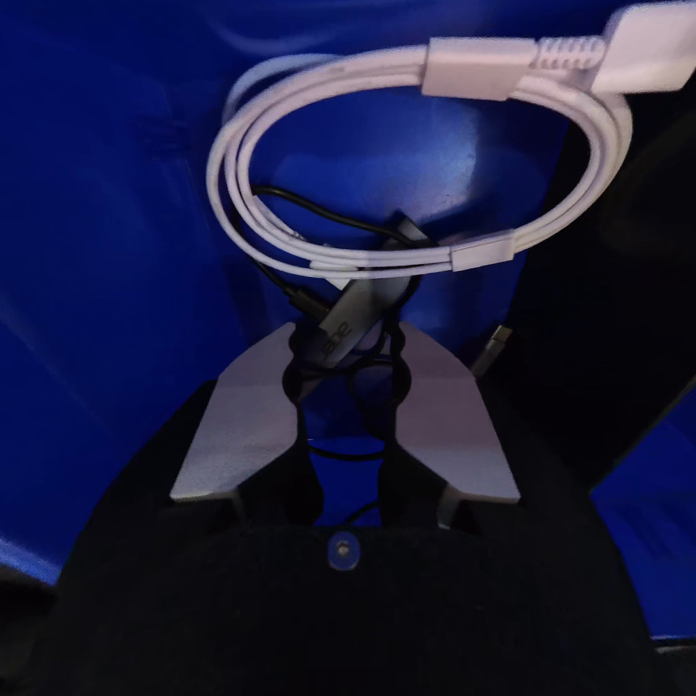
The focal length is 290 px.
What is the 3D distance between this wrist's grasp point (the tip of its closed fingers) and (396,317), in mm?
26

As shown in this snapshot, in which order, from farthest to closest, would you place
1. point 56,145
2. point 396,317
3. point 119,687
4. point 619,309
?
1. point 396,317
2. point 619,309
3. point 56,145
4. point 119,687

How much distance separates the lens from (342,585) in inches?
1.78

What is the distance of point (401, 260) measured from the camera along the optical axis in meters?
0.10

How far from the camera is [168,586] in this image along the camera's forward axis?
0.04 m

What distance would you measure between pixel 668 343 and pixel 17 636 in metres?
0.99

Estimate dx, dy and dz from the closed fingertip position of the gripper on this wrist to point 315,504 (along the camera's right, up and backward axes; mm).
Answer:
(-17, -100, -24)

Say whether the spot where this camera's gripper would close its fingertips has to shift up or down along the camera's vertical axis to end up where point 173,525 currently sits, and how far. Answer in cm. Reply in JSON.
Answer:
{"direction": "down", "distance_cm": 4.4}

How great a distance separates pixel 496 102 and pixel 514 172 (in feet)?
0.08

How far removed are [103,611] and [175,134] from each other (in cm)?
12.2

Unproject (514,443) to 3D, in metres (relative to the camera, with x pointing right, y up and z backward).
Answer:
(0.041, -0.024, -0.072)

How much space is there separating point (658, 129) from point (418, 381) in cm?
8.5

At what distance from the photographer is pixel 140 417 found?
0.275ft

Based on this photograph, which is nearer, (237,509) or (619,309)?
(237,509)

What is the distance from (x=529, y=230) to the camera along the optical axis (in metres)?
0.09

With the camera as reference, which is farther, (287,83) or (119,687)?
(287,83)

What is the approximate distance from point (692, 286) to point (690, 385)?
2.3 cm

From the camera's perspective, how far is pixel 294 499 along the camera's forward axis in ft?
0.51

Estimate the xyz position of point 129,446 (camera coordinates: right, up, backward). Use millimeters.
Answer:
(-60, -27, -79)

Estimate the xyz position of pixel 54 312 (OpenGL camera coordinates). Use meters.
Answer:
(-0.061, 0.007, -0.061)

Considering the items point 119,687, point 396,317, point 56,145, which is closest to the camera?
point 119,687

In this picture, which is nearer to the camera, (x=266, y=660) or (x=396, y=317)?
(x=266, y=660)

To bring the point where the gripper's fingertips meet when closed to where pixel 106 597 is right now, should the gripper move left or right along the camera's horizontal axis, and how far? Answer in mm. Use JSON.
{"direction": "left", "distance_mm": 37}

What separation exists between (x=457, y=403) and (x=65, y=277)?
0.10 m

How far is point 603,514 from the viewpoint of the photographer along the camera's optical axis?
0.16 m

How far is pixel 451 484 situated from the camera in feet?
0.21

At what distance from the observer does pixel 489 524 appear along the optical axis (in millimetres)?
56
